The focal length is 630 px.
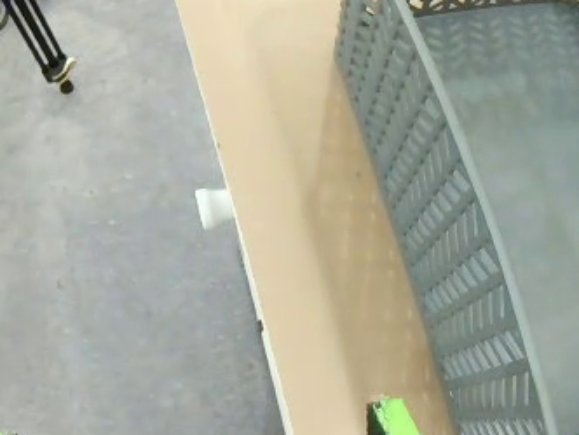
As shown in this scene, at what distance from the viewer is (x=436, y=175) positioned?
270mm

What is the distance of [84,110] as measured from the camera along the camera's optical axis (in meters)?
1.334

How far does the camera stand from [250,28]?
39.7cm

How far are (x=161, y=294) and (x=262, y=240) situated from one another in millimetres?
899

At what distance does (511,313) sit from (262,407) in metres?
0.993

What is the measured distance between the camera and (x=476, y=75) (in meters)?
0.393

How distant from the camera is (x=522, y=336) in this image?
0.215 meters

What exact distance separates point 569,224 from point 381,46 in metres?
0.169

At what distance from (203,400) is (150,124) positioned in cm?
59.3

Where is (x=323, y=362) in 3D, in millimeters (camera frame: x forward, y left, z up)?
(331, -19, -77)

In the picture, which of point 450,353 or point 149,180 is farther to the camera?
point 149,180

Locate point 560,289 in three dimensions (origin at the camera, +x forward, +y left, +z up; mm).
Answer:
(351, -162, -41)

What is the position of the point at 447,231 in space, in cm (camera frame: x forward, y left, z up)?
(27.2, -7.0, -0.6)

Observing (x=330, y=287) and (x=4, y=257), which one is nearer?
(x=330, y=287)

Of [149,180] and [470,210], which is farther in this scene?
[149,180]

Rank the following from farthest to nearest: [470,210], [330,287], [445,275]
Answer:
[330,287]
[445,275]
[470,210]

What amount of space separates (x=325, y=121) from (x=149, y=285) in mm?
906

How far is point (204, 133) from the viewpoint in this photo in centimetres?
133.4

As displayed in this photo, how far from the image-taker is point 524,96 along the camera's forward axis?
39.2cm

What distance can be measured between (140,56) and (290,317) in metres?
1.185

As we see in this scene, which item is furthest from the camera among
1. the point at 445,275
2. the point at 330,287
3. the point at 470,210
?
the point at 330,287

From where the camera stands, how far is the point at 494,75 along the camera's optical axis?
1.297 feet

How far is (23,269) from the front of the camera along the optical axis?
3.941ft
